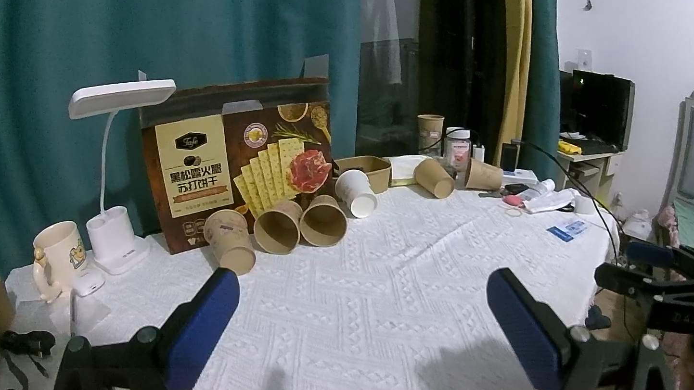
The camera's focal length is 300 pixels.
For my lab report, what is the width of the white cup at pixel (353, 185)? 61 millimetres
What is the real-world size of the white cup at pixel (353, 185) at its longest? 98 millimetres
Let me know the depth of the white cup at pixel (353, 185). 571 millimetres
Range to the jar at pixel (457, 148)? 769 millimetres
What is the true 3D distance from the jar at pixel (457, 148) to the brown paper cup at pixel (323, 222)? 446 millimetres
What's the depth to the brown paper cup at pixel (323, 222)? 511 millimetres
